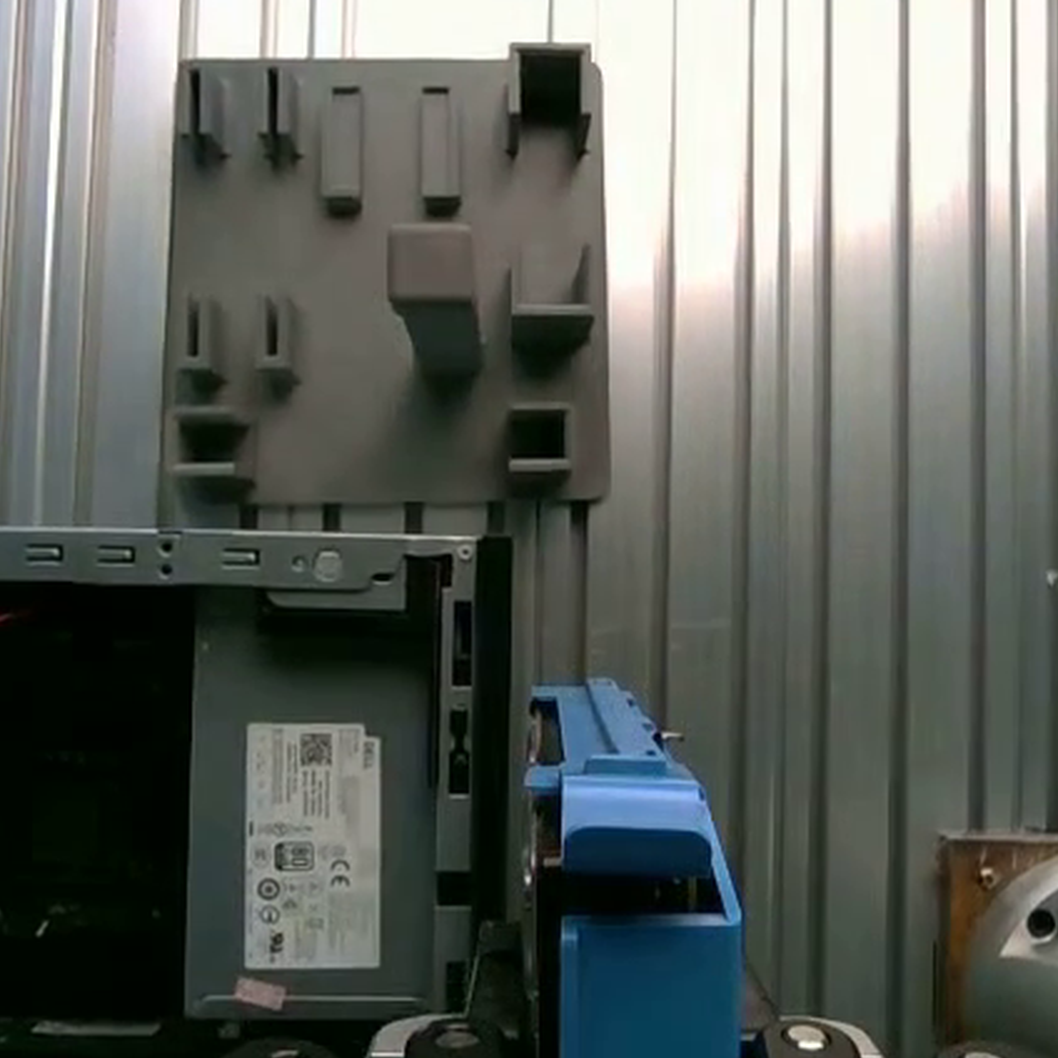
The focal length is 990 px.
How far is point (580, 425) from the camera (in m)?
0.474
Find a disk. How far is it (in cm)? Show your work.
Location: (630, 919)
Edge pixels: (538, 914), (740, 906)
Size in the image = √((740 - 538)² + (914 - 906)²) = 202 px
True size ≈ 2.3 cm
Depth = focal length × true size / size in the image = 990 × 2.3 / 202 = 11.3 cm
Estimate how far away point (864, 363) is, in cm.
49.0
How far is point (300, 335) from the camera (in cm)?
47.0
